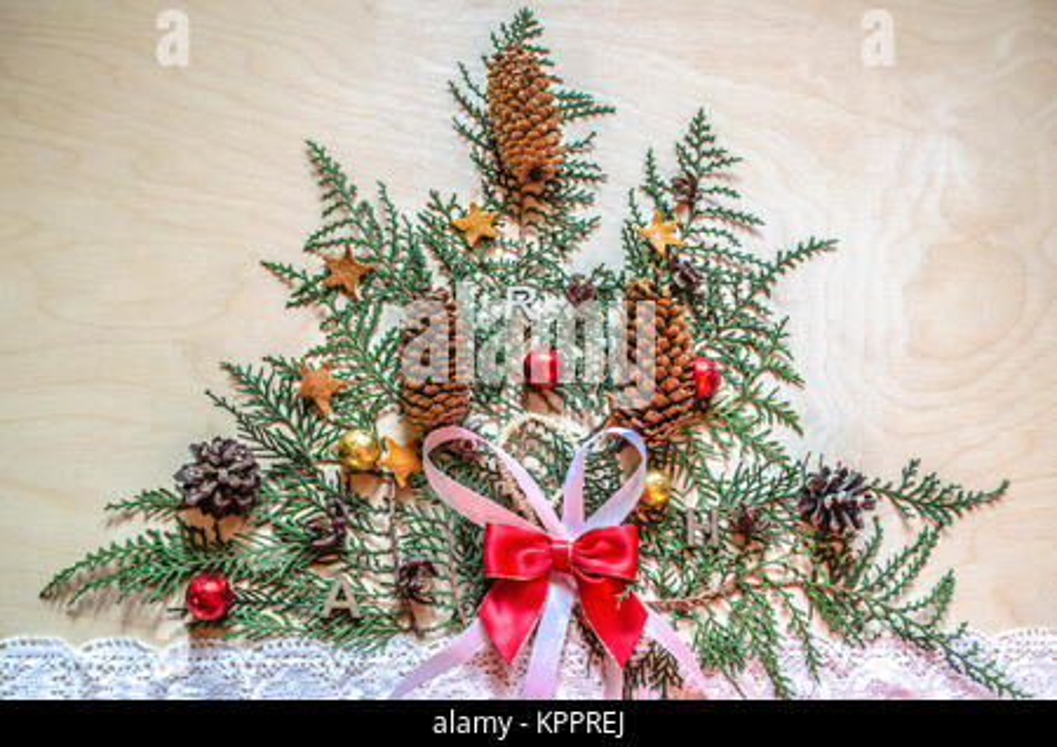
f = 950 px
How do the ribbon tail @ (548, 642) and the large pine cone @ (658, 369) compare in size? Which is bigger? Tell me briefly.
The large pine cone, at its longest.
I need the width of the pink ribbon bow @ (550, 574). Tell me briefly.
About 17.1 cm across.
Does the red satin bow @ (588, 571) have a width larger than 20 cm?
nope
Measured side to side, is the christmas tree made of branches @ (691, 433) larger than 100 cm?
nope
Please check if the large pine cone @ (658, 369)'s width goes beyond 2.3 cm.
yep
